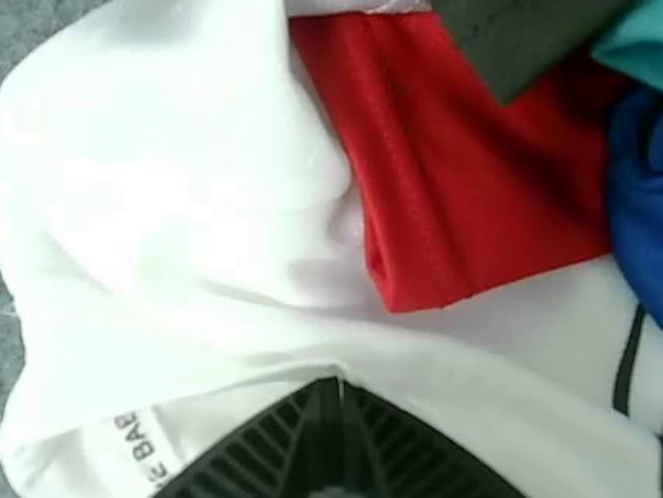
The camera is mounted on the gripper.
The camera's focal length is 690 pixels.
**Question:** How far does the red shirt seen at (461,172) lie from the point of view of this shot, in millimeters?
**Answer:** Depth: 134 millimeters.

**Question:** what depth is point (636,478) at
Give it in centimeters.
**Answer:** About 12.2 centimeters from the camera.

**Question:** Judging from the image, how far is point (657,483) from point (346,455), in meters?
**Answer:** That's roughly 0.058 meters.

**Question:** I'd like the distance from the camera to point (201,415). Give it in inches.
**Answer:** 5.1 inches, roughly.

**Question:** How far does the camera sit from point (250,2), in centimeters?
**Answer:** The camera is 11.2 centimeters from point (250,2).

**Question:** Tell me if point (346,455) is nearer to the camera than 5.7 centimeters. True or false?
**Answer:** false

